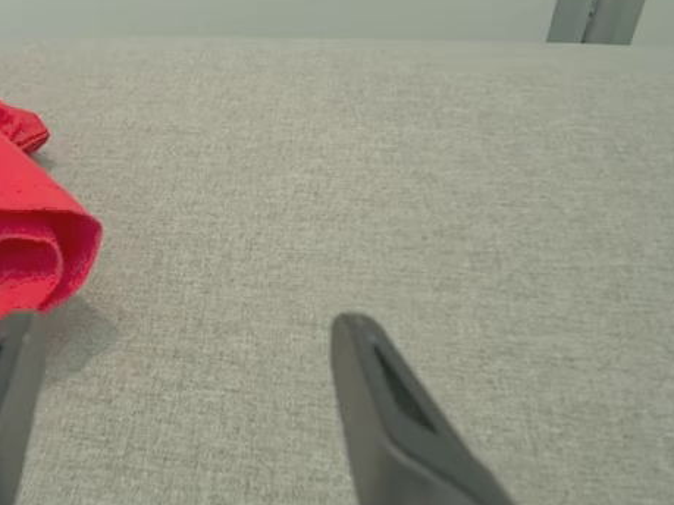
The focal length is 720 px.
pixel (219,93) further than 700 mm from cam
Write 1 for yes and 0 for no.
0
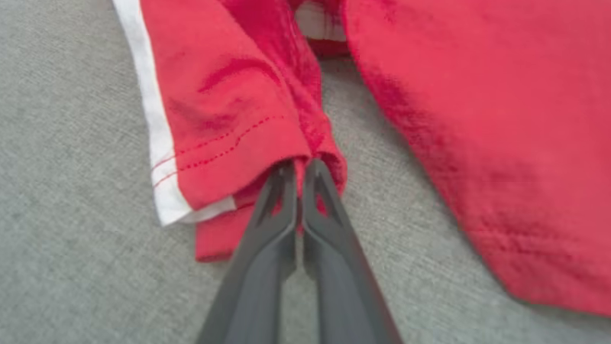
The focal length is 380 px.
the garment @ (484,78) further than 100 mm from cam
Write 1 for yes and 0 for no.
1
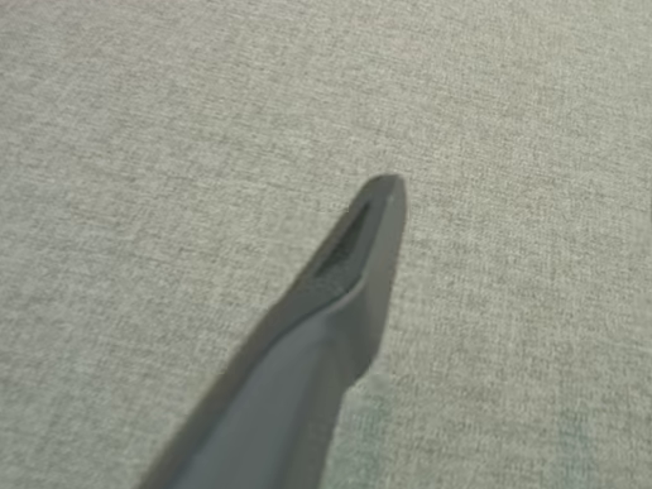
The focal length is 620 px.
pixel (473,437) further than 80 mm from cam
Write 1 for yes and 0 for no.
1
